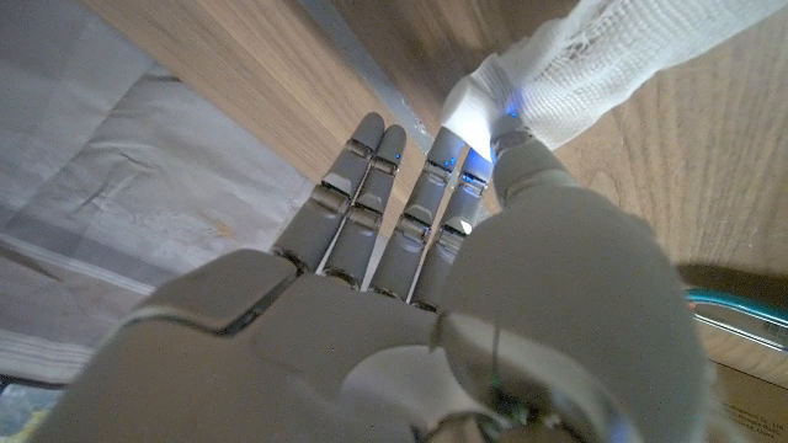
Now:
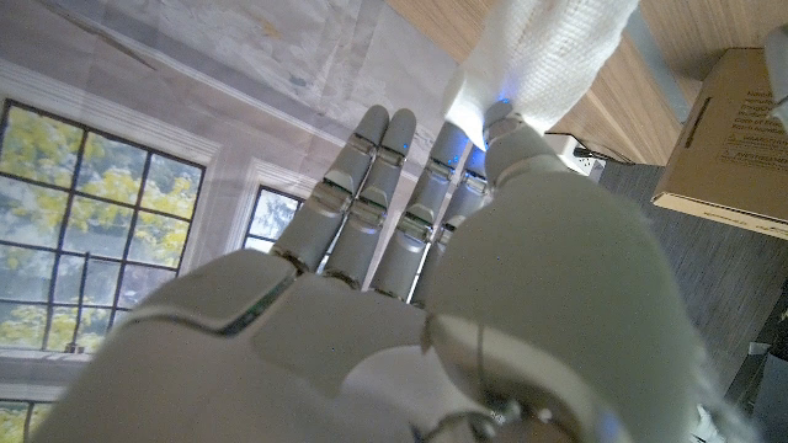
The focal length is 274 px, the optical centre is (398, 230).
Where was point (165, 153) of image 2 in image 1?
[31, 379]
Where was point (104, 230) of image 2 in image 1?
out of view
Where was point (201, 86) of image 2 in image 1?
[120, 292]
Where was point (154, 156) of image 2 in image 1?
[9, 387]
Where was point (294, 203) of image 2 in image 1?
hidden
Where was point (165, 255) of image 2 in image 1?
out of view
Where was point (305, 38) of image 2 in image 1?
[261, 237]
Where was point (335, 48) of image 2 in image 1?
hidden
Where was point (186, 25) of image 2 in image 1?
[124, 230]
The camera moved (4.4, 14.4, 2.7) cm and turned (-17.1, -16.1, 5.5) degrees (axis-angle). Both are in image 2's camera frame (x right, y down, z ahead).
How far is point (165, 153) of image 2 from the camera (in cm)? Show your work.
Match in image 1: (31, 379)
Lens distortion: small, but non-square pixels can throw off triangulation
Depth ≈ 32.3 cm
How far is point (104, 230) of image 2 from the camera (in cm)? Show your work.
Match in image 1: out of view, so can't triangulate
Depth ≈ 31.9 cm
